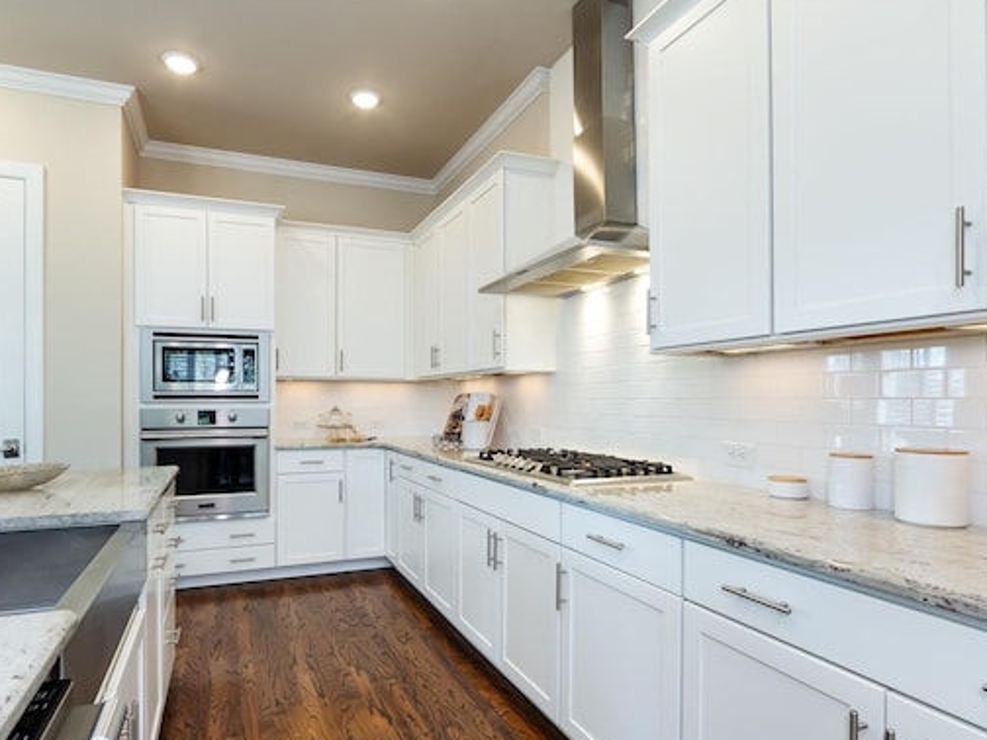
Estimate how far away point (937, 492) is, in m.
1.32
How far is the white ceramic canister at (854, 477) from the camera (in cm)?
153.4
